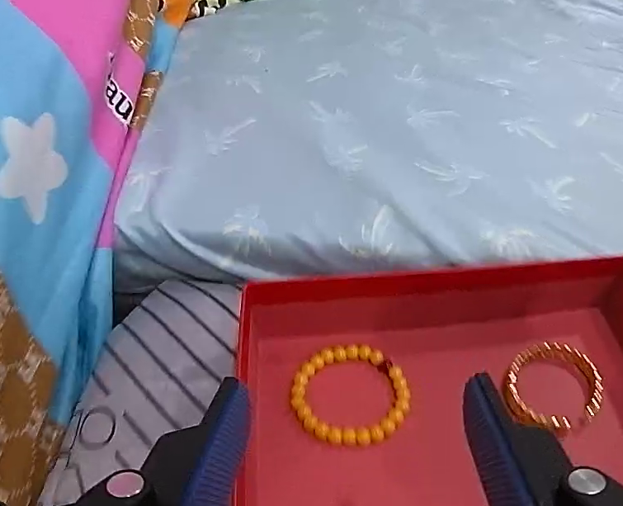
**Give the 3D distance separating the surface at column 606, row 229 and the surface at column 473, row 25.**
About 43.0 cm, straight-line.

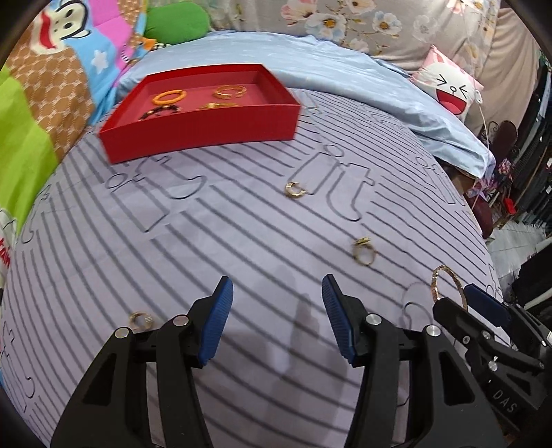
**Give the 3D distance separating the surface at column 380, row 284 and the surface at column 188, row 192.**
About 19.0 cm, straight-line.

